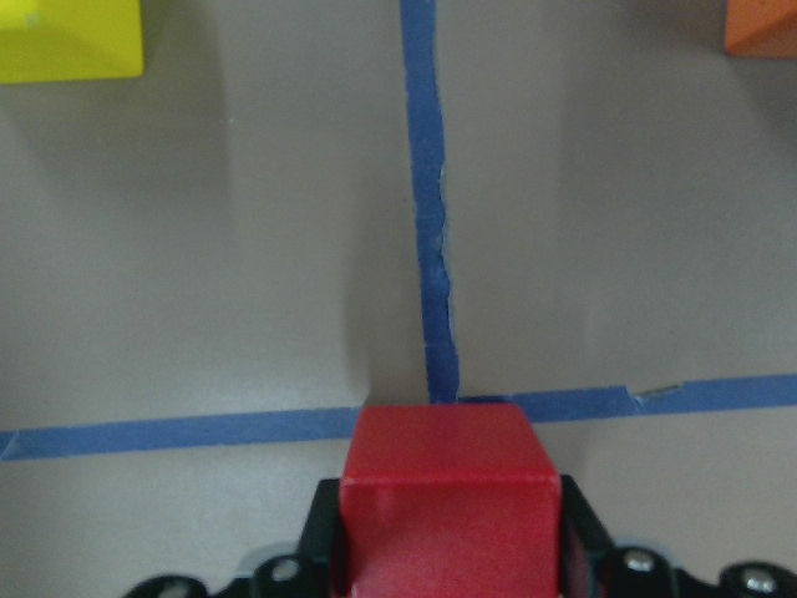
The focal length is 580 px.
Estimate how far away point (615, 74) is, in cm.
16.0
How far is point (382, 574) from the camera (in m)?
0.13
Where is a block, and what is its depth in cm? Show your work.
Pixel: (452, 481)
Opposite edges: (339, 500), (561, 500)
Apparent size = 561 − 339 = 222 px
Physical size ≈ 4.8 cm
Distance from the camera = focal length × physical size ÷ apparent size = 580 × 4.8 ÷ 222 = 12.5 cm
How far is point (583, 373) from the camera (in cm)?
17.2
